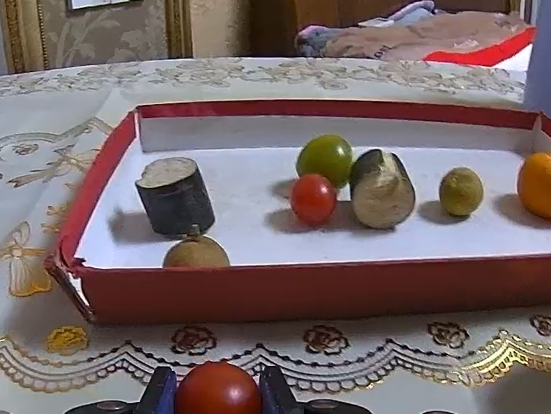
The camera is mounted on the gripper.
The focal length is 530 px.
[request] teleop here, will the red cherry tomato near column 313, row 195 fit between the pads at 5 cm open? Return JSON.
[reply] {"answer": true}
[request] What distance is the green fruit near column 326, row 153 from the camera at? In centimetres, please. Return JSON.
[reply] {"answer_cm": 29.8}
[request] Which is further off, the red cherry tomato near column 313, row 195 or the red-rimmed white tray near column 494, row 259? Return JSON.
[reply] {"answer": "red cherry tomato"}
